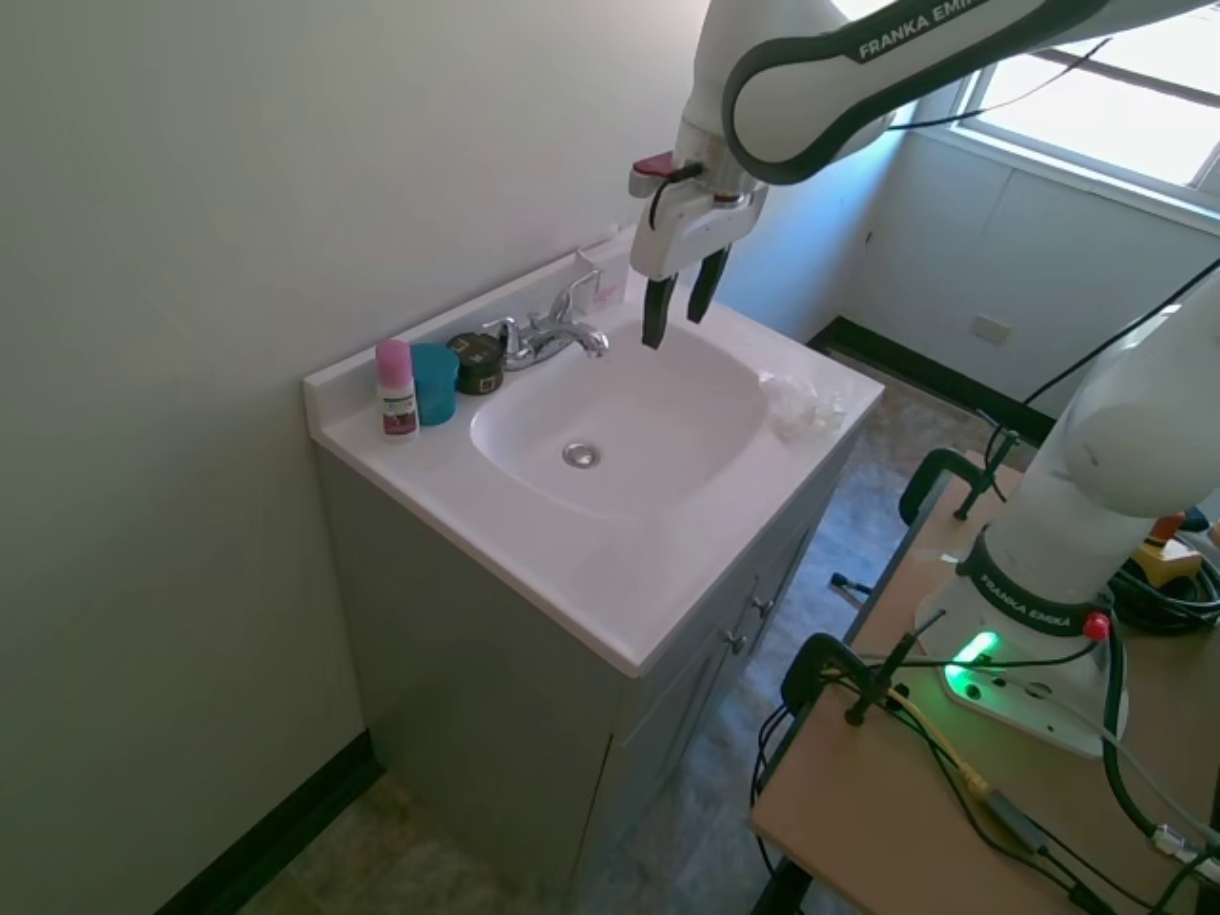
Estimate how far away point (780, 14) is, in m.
0.59
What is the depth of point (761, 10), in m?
0.59
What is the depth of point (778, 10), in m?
0.59
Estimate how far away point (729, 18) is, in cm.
60.4
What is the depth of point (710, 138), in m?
0.66
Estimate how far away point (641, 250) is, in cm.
68.3
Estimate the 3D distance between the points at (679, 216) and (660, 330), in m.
0.14
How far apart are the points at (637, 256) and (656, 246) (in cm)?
2.3
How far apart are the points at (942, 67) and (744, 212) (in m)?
0.30
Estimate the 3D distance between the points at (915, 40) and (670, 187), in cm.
22.4
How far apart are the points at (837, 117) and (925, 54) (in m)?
0.06
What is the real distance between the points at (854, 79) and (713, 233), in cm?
24.2
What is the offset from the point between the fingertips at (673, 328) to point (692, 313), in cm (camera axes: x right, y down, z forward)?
2.4, -2.1, 2.4
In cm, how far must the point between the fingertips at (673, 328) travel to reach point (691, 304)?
4.3
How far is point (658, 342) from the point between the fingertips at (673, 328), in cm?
5.0
